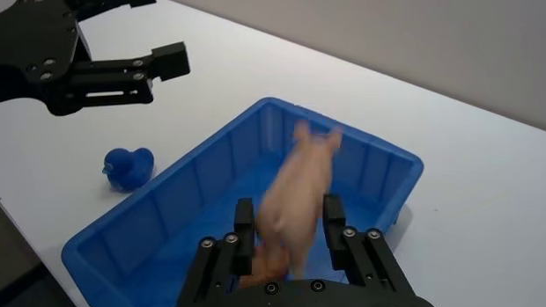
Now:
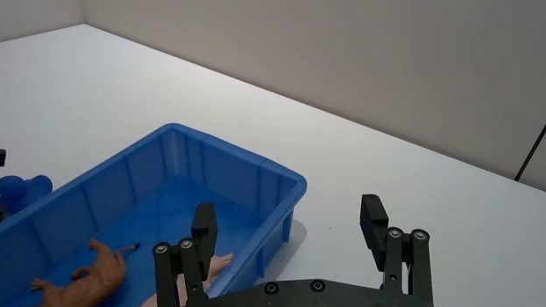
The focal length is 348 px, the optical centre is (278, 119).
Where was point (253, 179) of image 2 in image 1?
[358, 157]
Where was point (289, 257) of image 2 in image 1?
[398, 239]
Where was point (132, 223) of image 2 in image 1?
[234, 198]
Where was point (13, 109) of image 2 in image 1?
hidden
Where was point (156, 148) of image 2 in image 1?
[254, 122]
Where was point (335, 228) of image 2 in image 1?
[443, 210]
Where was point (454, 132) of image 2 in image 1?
out of view
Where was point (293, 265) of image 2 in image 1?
[401, 249]
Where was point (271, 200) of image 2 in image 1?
[377, 179]
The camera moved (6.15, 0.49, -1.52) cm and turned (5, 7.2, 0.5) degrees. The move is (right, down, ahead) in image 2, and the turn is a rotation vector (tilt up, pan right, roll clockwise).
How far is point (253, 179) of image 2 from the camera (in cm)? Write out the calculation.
Match in image 1: (358, 157)
Lens distortion: small
With the camera's turn undone = (358, 157) rotated by (-5, -7.2, -0.5) degrees = (314, 187)
Shift in x = 314 − 253 = 61 px
Pixels from centre = 314 − 278 = 36 px
Depth = (focal length × move right − pixels from centre × move ahead) / shift = (348 × 6.15 − 36 × (-1.52)) / 61 = (2140.2 − (-54.72)) / 61 = 2194.92 / 61 = 36.0 cm
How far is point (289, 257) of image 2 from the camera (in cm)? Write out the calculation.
Match in image 1: (398, 239)
Lens distortion: small
With the camera's turn undone = (398, 239) rotated by (-5, -7.2, -0.5) degrees = (355, 268)
Shift in x = 355 − 289 = 66 px
Pixels from centre = 355 − 278 = 77 px
Depth = (focal length × move right − pixels from centre × move ahead) / shift = (348 × 6.15 − 77 × (-1.52)) / 66 = (2140.2 − (-117.04)) / 66 = 2257.24 / 66 = 34.2 cm
